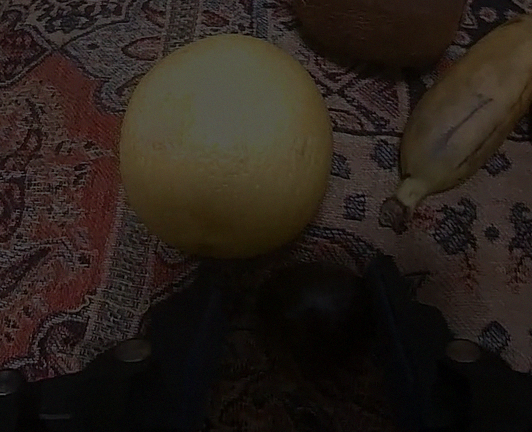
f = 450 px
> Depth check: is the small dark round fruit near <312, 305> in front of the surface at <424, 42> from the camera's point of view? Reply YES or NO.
YES
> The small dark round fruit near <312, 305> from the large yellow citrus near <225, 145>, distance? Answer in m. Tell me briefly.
Somewhere around 0.043 meters.
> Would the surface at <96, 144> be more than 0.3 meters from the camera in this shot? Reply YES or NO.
NO
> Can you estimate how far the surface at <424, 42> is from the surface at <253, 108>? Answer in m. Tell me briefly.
I get 0.069 meters.
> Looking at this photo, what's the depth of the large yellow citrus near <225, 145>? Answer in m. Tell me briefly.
0.094 meters or so.
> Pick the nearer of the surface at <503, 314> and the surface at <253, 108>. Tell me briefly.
Closer: the surface at <253, 108>
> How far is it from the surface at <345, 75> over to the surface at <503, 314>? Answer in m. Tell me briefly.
0.098 meters
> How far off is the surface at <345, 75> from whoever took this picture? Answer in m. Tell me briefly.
Approximately 0.152 meters.
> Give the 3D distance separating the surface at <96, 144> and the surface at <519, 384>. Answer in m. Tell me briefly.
Estimated: 0.141 meters.
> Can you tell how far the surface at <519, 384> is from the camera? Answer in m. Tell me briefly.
Its depth is about 0.066 meters.
